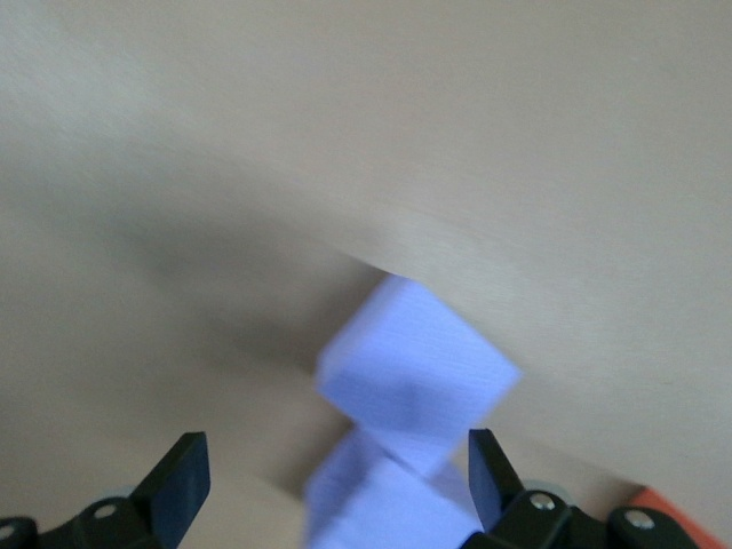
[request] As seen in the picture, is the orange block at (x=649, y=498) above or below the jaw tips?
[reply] below
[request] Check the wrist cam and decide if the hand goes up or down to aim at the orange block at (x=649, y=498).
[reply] down
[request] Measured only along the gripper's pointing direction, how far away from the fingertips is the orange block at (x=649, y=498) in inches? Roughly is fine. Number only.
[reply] 3
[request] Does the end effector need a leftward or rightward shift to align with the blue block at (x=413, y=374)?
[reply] right
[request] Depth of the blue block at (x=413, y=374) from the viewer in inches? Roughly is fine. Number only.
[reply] 7
